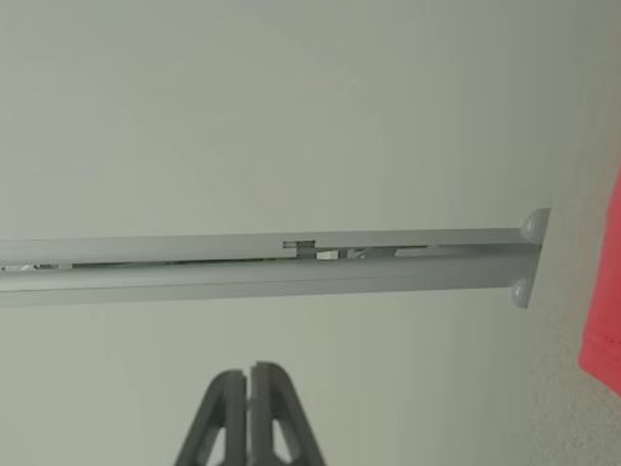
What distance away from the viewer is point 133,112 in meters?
0.607

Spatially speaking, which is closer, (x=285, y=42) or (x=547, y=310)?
(x=547, y=310)

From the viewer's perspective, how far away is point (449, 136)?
0.651 m

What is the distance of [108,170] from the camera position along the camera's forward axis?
24.62 inches

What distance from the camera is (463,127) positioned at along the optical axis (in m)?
0.648

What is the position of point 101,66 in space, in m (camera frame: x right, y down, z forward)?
(-0.195, -0.153, 0.589)

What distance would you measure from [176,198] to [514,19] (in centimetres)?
35.4

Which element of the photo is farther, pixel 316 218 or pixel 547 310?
pixel 316 218

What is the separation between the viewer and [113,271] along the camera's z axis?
0.664 meters

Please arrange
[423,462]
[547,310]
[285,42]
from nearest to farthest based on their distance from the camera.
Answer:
1. [547,310]
2. [285,42]
3. [423,462]

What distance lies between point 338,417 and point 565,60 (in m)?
0.453

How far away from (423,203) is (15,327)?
0.471 metres

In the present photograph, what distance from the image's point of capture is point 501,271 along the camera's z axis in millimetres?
720

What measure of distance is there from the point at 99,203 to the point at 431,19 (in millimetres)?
361

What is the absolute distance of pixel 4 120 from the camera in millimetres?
594

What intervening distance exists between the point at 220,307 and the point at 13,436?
0.327 metres

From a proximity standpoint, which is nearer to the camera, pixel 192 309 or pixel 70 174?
pixel 70 174

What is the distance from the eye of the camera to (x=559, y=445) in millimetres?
338

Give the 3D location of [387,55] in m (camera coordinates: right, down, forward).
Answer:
(0.067, -0.160, 0.614)

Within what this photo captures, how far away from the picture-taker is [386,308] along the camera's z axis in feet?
2.353

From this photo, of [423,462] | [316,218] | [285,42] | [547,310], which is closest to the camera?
[547,310]

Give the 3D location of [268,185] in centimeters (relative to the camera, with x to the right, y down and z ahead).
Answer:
(-4.5, -4.7, 65.1)

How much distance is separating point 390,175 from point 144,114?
250mm
